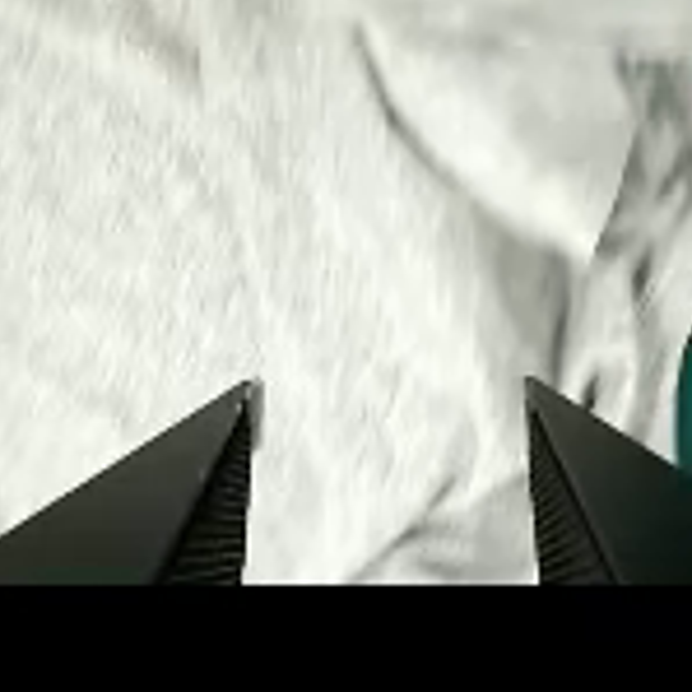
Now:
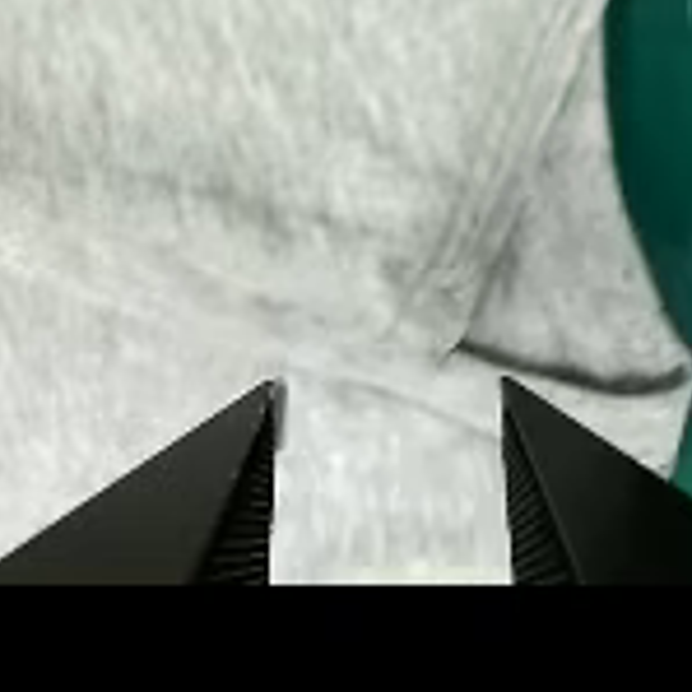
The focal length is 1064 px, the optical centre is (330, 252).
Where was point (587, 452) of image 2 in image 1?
on the gripper
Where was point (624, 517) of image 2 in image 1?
on the gripper
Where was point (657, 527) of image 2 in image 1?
on the gripper
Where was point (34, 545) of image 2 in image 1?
on the gripper
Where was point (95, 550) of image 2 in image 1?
on the gripper
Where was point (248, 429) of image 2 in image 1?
on the gripper
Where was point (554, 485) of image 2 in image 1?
on the gripper
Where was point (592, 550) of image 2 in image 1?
on the gripper
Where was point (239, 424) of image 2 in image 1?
on the gripper
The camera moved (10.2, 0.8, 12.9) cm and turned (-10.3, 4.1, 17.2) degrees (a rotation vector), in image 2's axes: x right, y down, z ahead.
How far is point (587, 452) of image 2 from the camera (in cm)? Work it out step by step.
Match in image 1: it moves with the camera, so can't triangulate
Depth ≈ 14.0 cm
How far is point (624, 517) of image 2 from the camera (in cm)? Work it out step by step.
Match in image 1: it moves with the camera, so can't triangulate
Depth ≈ 12.1 cm
